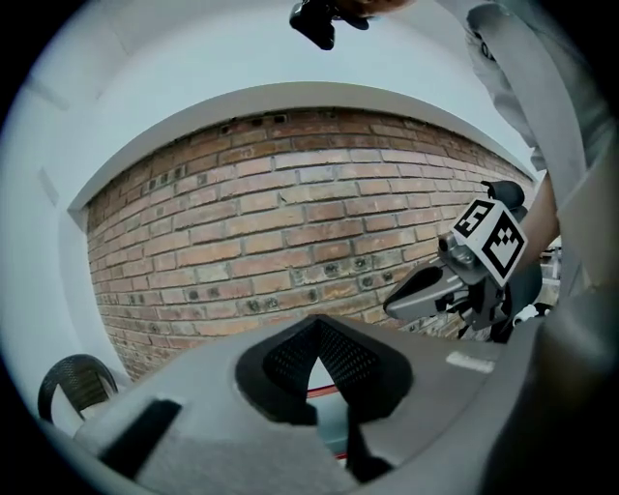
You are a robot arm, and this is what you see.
Q: Tell me the distance from the viewpoint to the spot at <289, 132>. Measure in cm.
A: 39.7 cm
Q: How far does the spot at <331, 258> lie from the point of view of this shot, in cm?
A: 41.9 cm
Q: Say how far the spot at <277, 170> is from the spot at <331, 258>. Measure in cm.
A: 30.8 cm
Q: Camera-to-spot at <238, 307> range, in cm?
A: 39.5 cm
Q: What's the camera depth reading for the spot at <277, 170>, in cm?
A: 40.0 cm
Q: Estimate how far from the lens the spot at <229, 167> is. Measure in cm.
A: 38.2 cm
Q: distance camera the spot at <233, 151>
Measure in cm.
A: 38.1 cm
